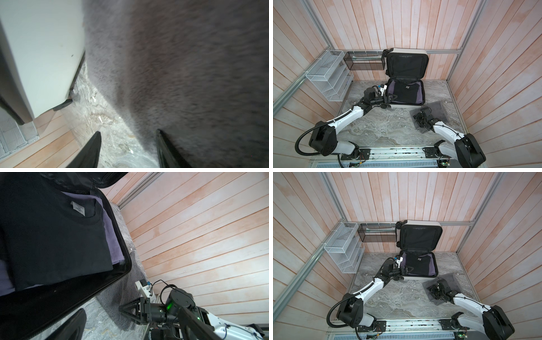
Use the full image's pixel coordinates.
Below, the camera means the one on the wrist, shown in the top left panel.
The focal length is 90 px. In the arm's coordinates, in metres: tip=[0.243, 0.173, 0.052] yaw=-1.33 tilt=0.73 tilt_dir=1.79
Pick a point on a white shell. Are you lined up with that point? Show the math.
White shell: at (43, 50)
Where the gripper would land if lowered straight down: (144, 115)
Error right in the picture ≈ -0.094 m
Error up in the picture ≈ 0.071 m
Picture right, in the arm's axes = (cos(yaw), sin(yaw)) = (cos(-1.33), sin(-1.33)) = (0.238, -0.971)
Picture up, in the arm's axes = (-sin(yaw), cos(yaw)) = (0.971, 0.238)
Move = error right · picture right + error up · picture up = -0.094 · (0.238, -0.971) + 0.071 · (0.971, 0.238) = (0.047, 0.108) m
Target = tip + move = (0.243, 0.173) + (0.047, 0.108) = (0.290, 0.281) m
Length of the move = √(0.047² + 0.108²) = 0.118 m
Lined up (within 0.02 m)? 0.118 ≥ 0.02, so no
